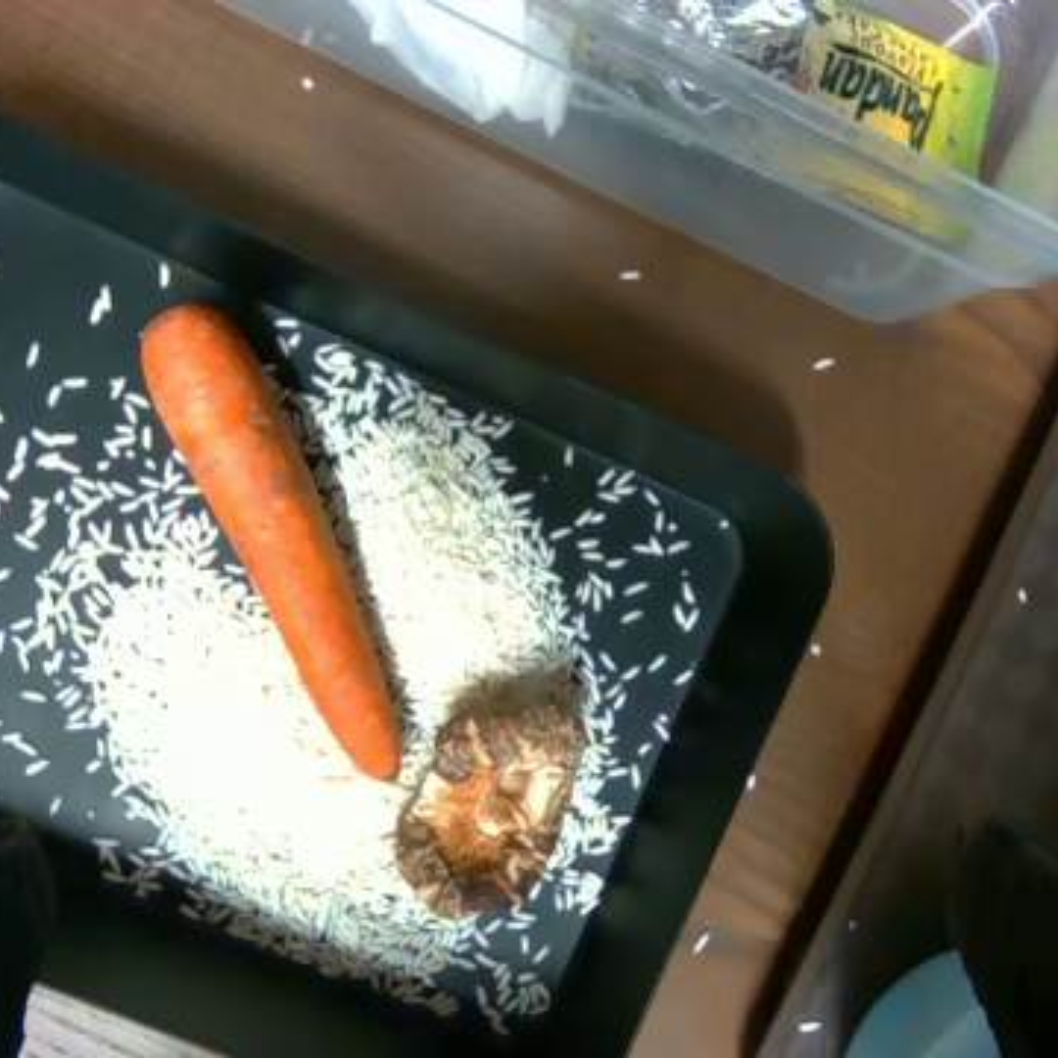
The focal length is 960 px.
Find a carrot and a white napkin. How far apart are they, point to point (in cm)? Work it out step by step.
Carrot: at (218, 412), depth: about 24.1 cm
White napkin: at (468, 57), depth: about 23.3 cm
Gap in the image plane: about 10.7 cm
Depth gap = 24.1 - 23.3 = 0.8 cm
Total distance = sqrt(gap in the image plane^2 + depth gap^2) = sqrt(10.7^2 + 0.8^2) = 10.7 cm
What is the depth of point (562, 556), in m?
0.276
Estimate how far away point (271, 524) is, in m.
0.246
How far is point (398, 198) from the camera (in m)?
0.275
